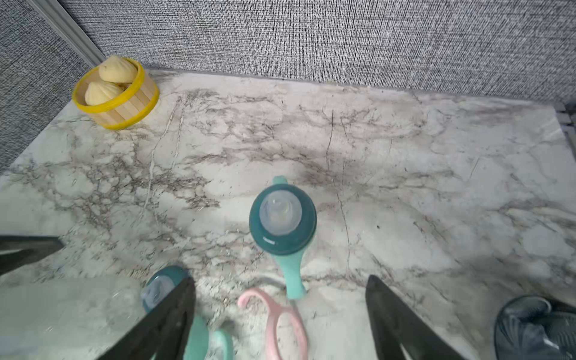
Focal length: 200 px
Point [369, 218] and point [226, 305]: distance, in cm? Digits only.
25.2

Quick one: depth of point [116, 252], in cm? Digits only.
35.2

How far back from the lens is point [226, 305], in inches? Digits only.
11.6

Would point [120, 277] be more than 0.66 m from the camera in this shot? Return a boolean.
false

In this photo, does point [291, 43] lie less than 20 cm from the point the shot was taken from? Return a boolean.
false

